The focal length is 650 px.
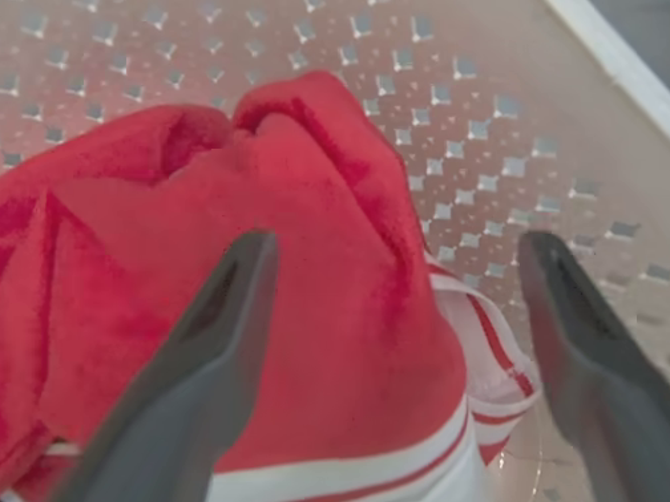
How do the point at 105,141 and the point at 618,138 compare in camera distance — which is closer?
the point at 618,138

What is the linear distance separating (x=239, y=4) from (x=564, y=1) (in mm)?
78

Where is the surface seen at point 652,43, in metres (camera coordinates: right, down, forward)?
(0.134, -0.088, 0.256)

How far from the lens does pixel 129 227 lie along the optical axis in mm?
141

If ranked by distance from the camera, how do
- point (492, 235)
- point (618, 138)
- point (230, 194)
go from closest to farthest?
1. point (618, 138)
2. point (230, 194)
3. point (492, 235)

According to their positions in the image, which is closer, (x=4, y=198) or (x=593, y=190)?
(x=593, y=190)

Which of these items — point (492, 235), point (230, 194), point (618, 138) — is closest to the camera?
point (618, 138)

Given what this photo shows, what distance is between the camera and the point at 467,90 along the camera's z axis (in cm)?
13.0

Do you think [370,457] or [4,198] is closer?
[370,457]

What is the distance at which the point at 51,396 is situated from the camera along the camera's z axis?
0.138 metres

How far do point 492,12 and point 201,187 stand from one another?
69 mm

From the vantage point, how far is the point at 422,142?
15.3 centimetres

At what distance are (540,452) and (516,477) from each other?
13 millimetres

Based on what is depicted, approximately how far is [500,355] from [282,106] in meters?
0.089

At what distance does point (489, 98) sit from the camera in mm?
127

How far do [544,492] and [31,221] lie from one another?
0.160 metres

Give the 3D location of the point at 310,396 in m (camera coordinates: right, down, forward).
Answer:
(-0.004, 0.027, 0.126)

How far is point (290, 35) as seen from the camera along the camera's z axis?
151 mm

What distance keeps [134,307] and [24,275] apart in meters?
0.032

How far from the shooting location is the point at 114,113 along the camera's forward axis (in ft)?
0.592

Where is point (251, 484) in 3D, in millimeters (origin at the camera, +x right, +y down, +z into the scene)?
(-15, 43, 125)

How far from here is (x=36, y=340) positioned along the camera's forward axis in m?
0.147

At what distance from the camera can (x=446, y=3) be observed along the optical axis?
117mm
